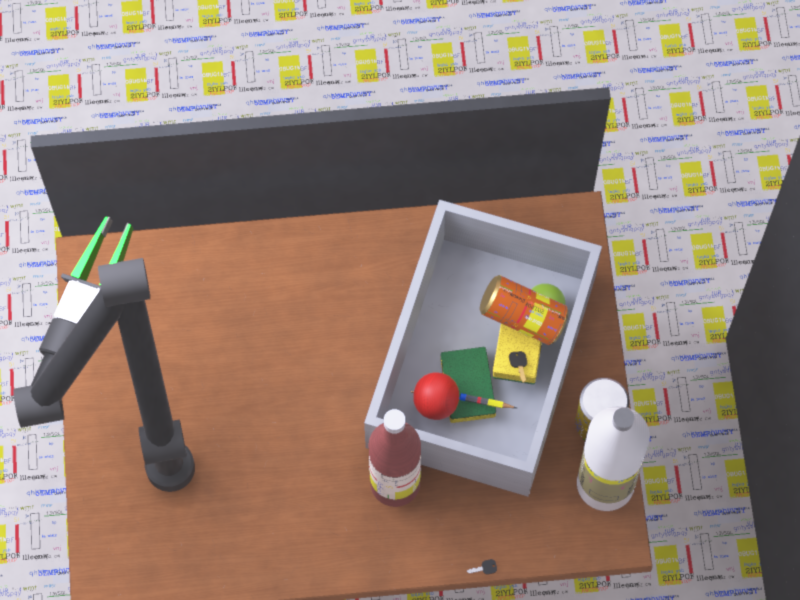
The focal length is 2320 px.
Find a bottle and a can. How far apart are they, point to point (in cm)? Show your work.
Bottle: pixel (395, 460), depth ≈ 333.3 cm
Can: pixel (524, 310), depth ≈ 348.3 cm
Offset in the image plane ≈ 28.9 cm
Depth offset = 348.3 − 333.3 = 15.0 cm
Straight-line distance = √(offset in the image plane² + depth offset²) = √(28.9² + 15.0²) = 32.6 cm
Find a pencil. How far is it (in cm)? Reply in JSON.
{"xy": [485, 401], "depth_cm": 353.7}
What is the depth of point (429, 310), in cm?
363.5
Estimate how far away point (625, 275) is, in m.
4.494
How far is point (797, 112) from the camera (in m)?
4.623
